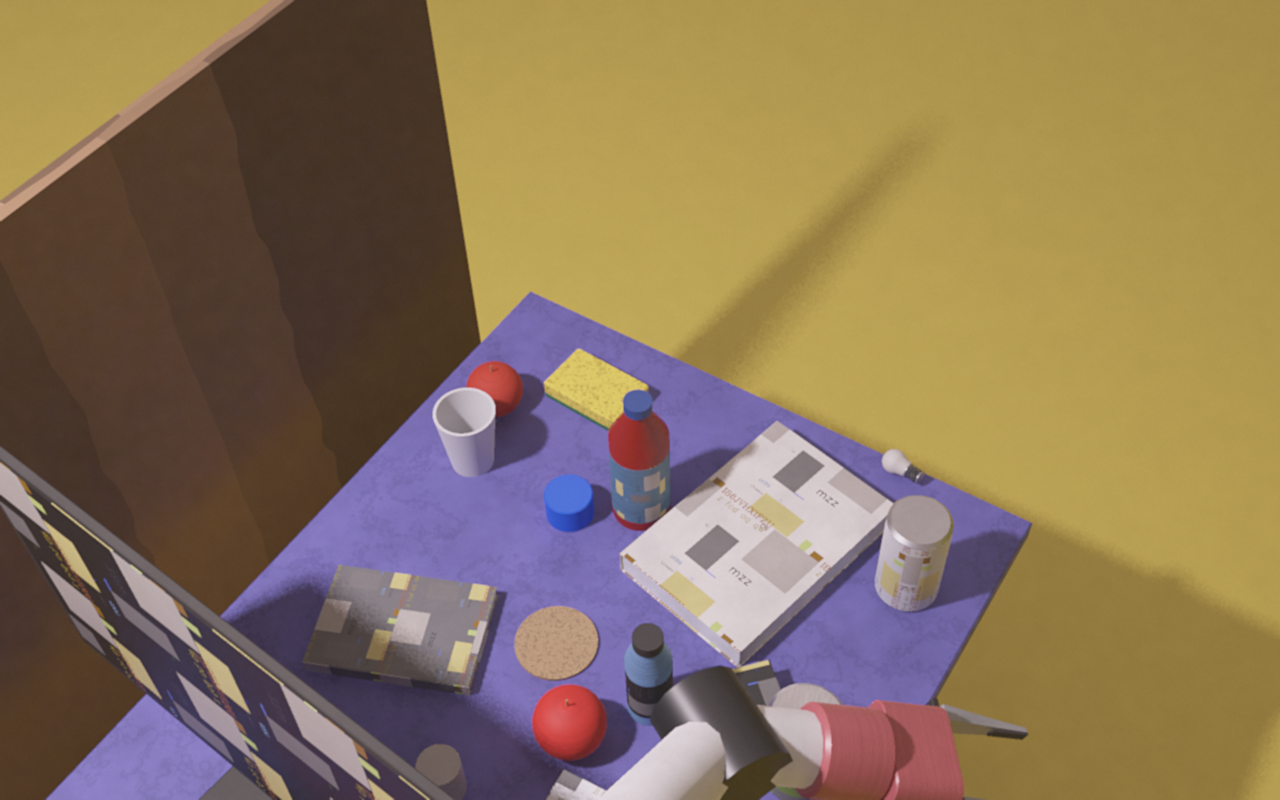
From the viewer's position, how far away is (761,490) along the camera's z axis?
155.4cm

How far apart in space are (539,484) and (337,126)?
446mm

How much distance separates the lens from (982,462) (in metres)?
2.37

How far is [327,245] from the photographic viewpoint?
158.2 cm

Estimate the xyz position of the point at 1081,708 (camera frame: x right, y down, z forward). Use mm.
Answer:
(640, 447, 2075)

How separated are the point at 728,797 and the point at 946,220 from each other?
1894 mm

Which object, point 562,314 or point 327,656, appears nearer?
point 327,656

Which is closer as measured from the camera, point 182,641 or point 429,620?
point 182,641

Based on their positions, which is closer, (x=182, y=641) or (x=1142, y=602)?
(x=182, y=641)

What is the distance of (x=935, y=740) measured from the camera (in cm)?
109.9

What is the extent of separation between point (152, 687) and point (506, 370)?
533 millimetres

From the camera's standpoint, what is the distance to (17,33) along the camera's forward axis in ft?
10.49

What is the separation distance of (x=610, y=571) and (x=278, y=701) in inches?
22.19

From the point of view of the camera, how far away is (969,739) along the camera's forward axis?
6.719 ft

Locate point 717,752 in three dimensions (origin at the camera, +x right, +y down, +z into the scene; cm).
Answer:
(5.5, 24.9, 101.2)

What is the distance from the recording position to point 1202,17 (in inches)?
123.52

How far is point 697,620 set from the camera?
57.58 inches
